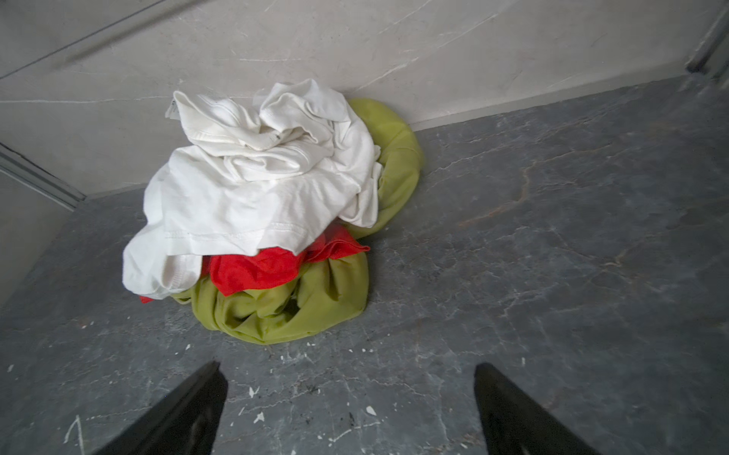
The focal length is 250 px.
Along where the gripper points, the separation between its tips and the olive-green cloth near (x=289, y=311) is 0.14 m.
In the pointing direction, the distance still to close between the jaws and the white cloth near (x=279, y=168) is 0.17 m.
Measured against the claw, the olive-green cloth near (x=289, y=311) lies left.
